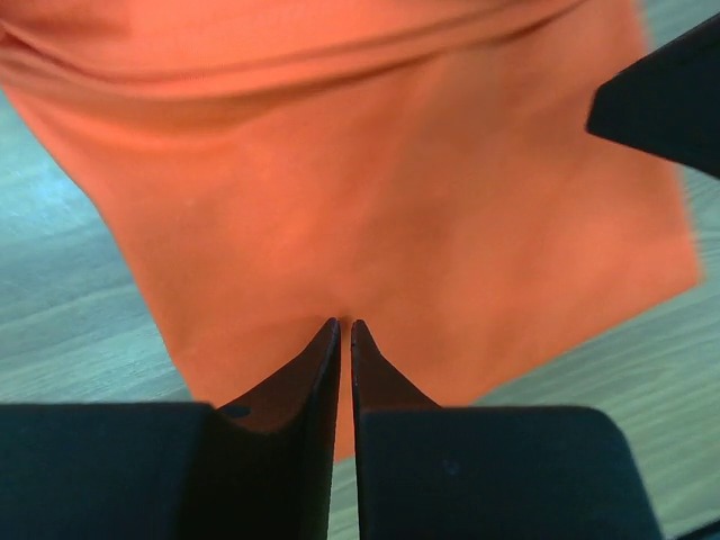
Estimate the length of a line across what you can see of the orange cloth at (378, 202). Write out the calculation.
Physical size ≈ 23.3 cm
Edge pixels: (95, 202), (682, 202)
Size in the image = 682 - 95 = 587 px
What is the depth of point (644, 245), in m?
0.19
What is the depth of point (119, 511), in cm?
2.9
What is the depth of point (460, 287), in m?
0.18
